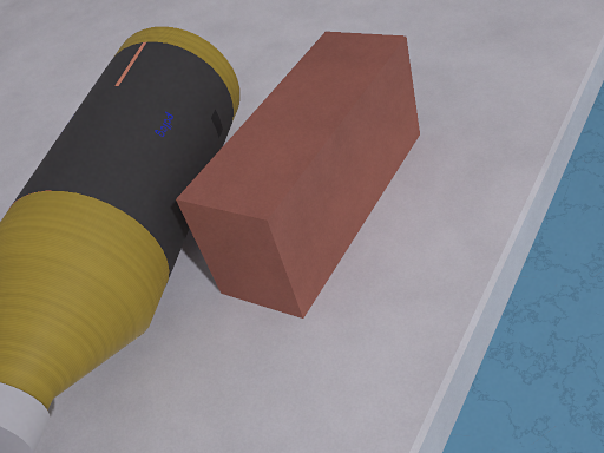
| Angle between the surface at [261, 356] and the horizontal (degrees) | 0° |
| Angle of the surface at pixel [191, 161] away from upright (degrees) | 10° |
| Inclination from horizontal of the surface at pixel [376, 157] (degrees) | 90° |
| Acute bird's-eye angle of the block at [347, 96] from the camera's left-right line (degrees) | 60° |
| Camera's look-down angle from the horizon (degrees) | 42° |
